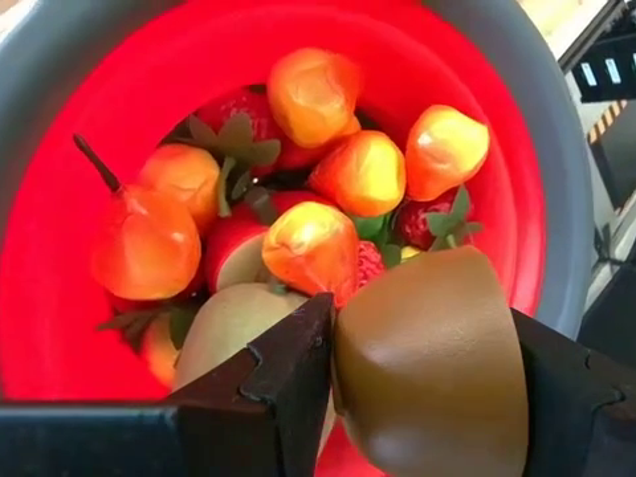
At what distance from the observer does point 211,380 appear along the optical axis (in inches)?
2.55

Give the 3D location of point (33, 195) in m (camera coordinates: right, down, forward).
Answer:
(-0.065, -0.010, 0.104)

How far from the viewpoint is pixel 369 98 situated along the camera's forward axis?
16.1cm

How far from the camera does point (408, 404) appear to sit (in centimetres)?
7.6

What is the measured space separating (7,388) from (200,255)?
6.3 cm

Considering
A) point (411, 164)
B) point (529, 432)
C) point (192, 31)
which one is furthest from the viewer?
point (411, 164)

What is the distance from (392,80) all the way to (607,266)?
2.311m

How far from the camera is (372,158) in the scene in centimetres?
14.9

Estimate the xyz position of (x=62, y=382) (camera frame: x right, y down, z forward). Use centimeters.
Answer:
(-6.8, 3.9, 12.2)

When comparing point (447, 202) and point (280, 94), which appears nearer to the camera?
point (280, 94)

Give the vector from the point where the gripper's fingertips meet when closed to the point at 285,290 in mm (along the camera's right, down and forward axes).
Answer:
(-31, -3, 30)

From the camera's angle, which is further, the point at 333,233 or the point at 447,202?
the point at 447,202

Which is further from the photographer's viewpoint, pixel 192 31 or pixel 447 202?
pixel 447 202

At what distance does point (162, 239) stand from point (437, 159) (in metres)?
0.095

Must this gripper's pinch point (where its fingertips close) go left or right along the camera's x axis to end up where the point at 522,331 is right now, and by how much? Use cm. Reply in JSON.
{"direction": "right", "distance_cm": 1.8}

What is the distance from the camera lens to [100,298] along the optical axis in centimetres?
13.3

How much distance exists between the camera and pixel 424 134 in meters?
0.152

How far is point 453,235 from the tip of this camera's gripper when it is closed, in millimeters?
80

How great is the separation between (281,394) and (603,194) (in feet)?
7.502

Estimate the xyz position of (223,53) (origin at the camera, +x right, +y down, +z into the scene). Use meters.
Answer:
(-0.027, -0.053, 0.127)

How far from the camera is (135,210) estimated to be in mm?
120

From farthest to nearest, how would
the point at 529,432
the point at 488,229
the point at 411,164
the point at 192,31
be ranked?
the point at 488,229, the point at 411,164, the point at 192,31, the point at 529,432

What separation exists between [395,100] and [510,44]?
0.143ft

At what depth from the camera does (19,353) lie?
0.357 feet

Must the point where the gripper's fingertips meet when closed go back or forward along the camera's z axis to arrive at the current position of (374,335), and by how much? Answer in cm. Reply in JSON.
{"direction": "back", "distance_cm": 2.5}

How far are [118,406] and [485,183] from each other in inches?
6.40

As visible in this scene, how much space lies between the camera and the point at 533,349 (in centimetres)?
7.0
